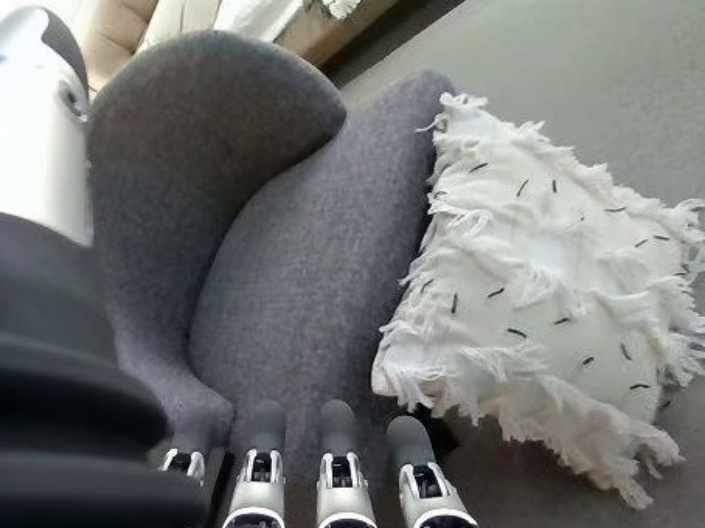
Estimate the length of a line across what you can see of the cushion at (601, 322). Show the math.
Physical span ≈ 39.3 cm
Opposite edges: (423, 243), (702, 367)
Apparent span = sqrt((702 - 423)^2 + (367 - 243)^2) = 305 px
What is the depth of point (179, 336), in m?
1.079
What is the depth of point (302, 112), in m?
0.859
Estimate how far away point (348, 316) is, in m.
0.642
